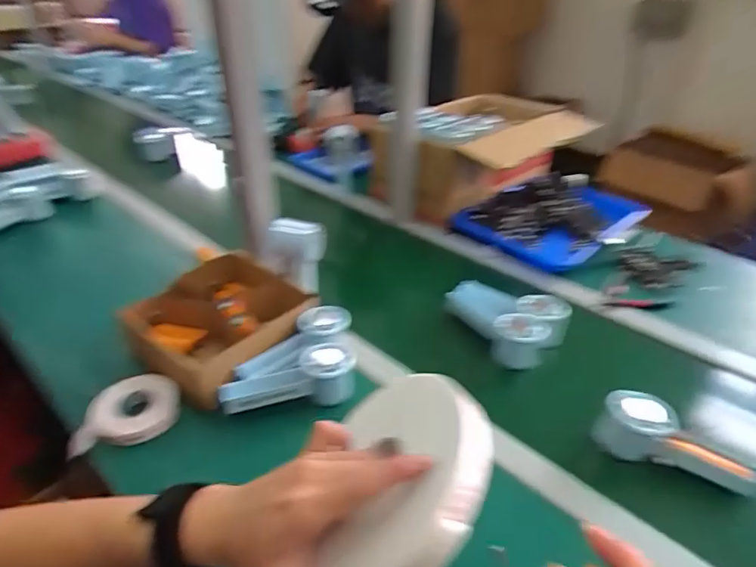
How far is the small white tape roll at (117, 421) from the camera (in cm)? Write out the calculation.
Opposite edges: (71, 435), (179, 410)
Real size ≈ 13.3 cm
Size in the image = √((179 - 71)² + (435 - 410)²) = 111 px
Focal length ≈ 470 px
Distance = focal length × real size / size in the image = 470 × 13.3 / 111 = 56.3 cm
